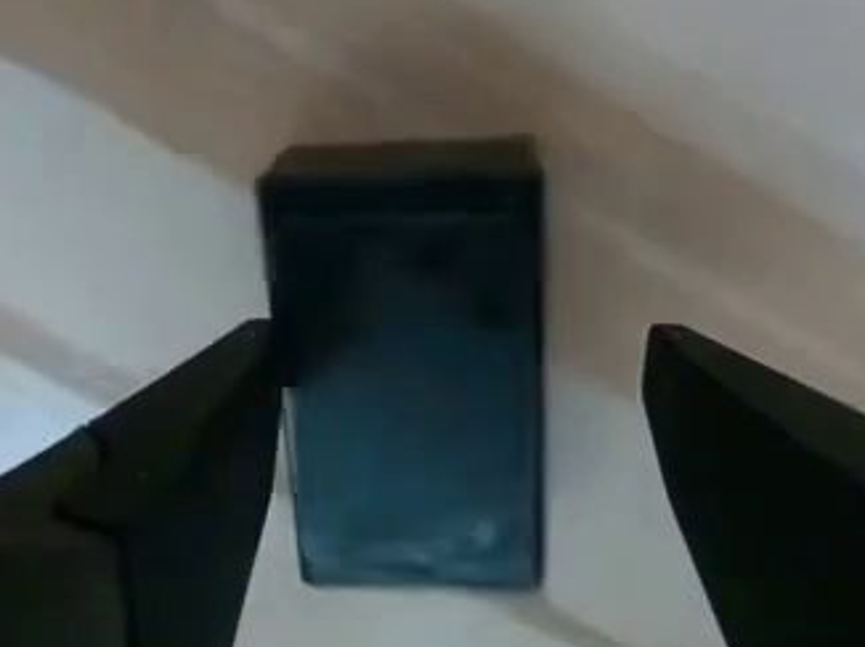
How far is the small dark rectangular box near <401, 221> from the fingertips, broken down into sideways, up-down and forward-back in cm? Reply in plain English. The fingertips need to go 0.8cm left, 2.1cm up and 0.6cm back.
